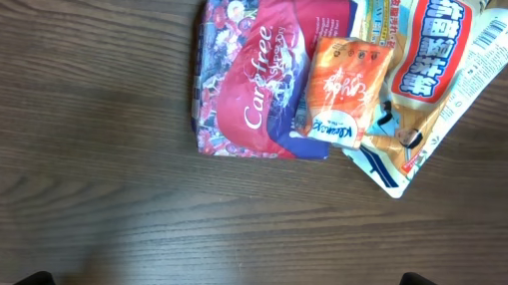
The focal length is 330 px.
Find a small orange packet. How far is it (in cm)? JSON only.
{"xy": [348, 92], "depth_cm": 23.1}
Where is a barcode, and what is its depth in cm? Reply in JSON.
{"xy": [490, 34], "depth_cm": 28.2}
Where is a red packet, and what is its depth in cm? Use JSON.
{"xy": [245, 86], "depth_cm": 25.3}
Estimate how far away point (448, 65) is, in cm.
25.1
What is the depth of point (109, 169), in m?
0.318
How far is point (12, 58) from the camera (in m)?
0.278
